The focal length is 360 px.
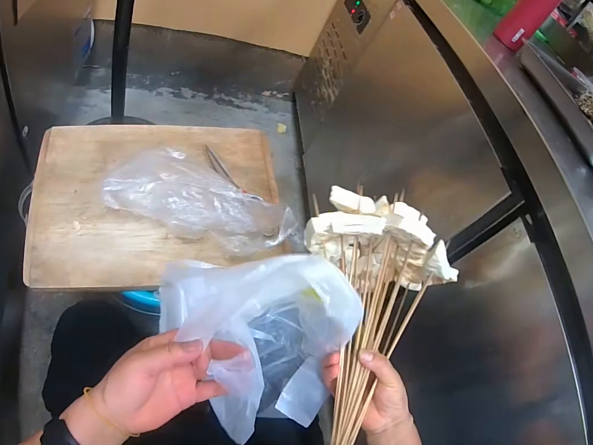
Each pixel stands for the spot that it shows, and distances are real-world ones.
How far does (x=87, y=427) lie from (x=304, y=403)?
24.4 centimetres

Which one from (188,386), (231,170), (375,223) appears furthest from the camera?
(231,170)

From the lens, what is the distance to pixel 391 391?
13.97 inches

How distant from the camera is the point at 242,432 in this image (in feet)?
1.118

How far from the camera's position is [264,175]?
0.731 metres

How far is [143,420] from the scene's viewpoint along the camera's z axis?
261 millimetres

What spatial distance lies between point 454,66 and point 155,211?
0.535m

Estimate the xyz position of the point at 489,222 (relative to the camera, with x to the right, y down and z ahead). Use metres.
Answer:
(0.272, 0.001, 0.458)

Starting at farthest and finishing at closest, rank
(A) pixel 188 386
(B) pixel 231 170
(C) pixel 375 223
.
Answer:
(B) pixel 231 170
(C) pixel 375 223
(A) pixel 188 386

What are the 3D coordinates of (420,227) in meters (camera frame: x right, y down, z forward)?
(0.145, 0.006, 0.405)

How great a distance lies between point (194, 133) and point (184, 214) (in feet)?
0.889

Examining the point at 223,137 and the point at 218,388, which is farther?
the point at 223,137

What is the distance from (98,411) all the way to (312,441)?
1.073 feet

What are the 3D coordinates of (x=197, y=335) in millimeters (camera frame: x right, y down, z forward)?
(-81, 92, 277)

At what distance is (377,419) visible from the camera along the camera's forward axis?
35.8cm

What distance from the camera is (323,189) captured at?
98.5cm

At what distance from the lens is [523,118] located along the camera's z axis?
0.410 meters

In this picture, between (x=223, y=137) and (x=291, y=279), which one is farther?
(x=223, y=137)

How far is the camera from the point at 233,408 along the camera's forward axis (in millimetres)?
339

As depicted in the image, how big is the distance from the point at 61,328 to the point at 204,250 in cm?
28.7

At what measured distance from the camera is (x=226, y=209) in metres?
0.533

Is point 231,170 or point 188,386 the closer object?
point 188,386

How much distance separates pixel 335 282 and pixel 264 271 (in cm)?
6.4
